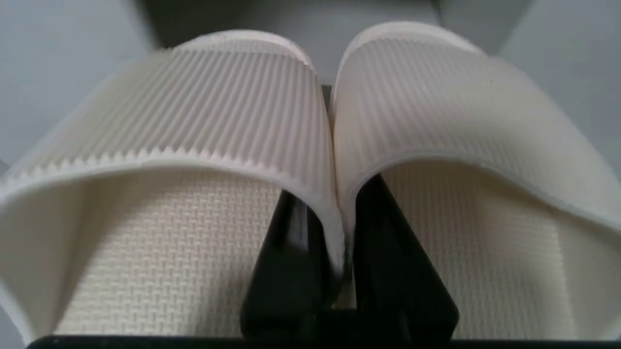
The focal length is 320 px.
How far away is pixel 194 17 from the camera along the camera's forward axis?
11.44 inches

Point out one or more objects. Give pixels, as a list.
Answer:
- white slippers (184,145)

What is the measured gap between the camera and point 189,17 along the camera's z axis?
0.953ft
